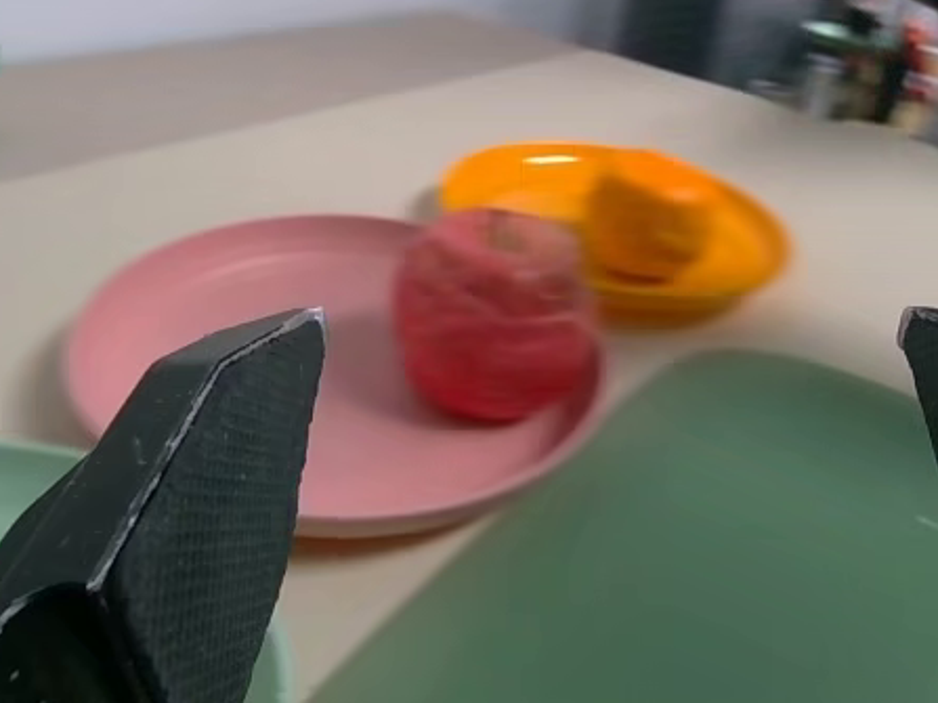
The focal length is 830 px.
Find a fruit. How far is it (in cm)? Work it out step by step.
Pixel: (494, 309)
Endpoints: (496, 210), (496, 420)
Apparent size = 420 - 210 = 210 px
Actual size ~ 7.6 cm
Depth = focal length * actual size / apparent size = 830 * 7.6 / 210 = 30.0 cm
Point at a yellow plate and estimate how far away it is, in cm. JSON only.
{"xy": [546, 179], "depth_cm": 51.5}
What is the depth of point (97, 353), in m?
0.283
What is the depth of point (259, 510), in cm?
7.9
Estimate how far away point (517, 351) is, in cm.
28.2
